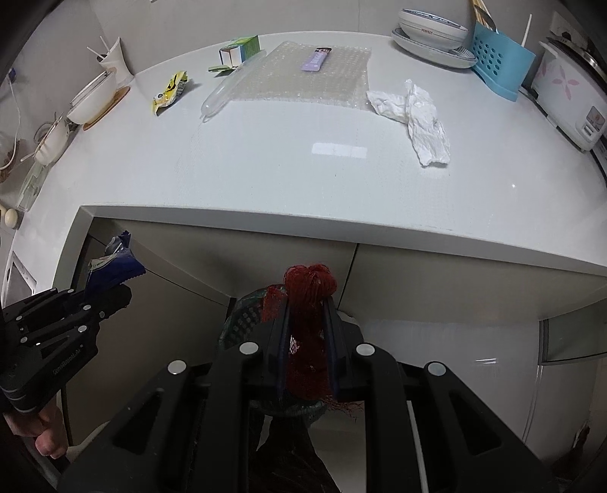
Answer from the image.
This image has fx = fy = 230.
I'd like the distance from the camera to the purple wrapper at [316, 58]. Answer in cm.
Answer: It's roughly 27.9 centimetres from the lens.
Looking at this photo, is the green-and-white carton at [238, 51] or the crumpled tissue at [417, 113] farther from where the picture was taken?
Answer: I'd go with the green-and-white carton.
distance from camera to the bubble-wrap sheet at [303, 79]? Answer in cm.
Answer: The depth is 26.3 centimetres.
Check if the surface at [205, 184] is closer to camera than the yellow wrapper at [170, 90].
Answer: Yes.
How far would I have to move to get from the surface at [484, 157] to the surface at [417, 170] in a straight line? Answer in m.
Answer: Roughly 0.105 metres.
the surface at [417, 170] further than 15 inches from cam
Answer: No.
